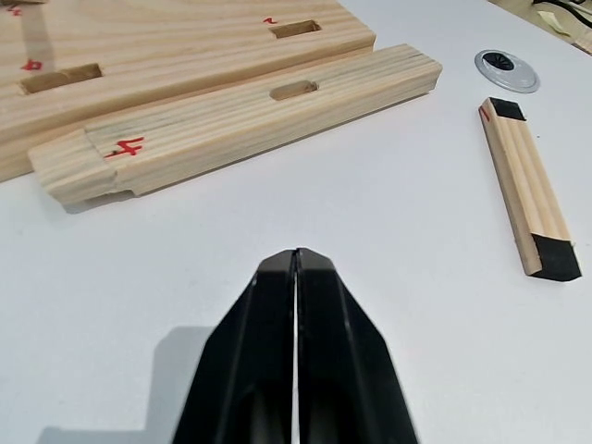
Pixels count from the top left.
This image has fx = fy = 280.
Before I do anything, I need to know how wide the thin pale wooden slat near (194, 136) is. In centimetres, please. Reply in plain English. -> Best guess: 3.7 cm.
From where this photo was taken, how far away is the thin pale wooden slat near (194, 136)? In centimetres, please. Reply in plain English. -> Close to 13.6 cm.
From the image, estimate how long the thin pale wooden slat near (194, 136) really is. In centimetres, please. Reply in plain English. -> Probably 23.4 cm.
